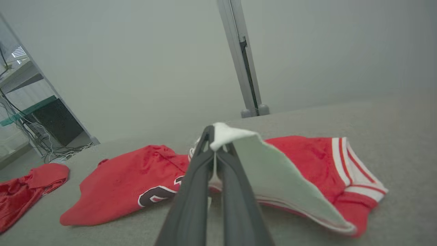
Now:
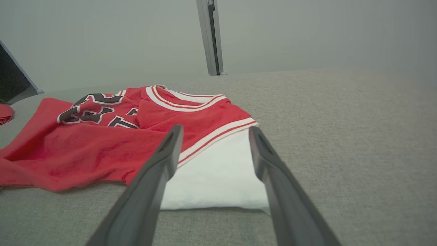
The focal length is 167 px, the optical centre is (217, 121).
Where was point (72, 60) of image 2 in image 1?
[119, 109]
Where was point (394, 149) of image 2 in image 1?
out of view
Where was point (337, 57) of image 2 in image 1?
[396, 72]
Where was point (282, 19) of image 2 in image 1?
[322, 42]
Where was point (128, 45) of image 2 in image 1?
[167, 90]
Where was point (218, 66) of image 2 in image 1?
[255, 98]
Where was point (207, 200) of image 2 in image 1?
out of view
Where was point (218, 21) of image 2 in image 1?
[251, 55]
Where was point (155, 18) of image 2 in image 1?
[190, 63]
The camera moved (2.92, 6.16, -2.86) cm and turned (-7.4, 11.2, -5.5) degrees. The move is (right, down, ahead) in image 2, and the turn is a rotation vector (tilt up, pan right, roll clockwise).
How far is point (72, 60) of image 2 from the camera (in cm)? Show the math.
Same point in image 1: (119, 109)
Lens distortion: too large to triangulate
Depth by eye: about 73.6 cm
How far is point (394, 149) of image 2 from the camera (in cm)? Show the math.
Same point in image 1: out of view, so can't triangulate
Depth by eye: about 17.4 cm
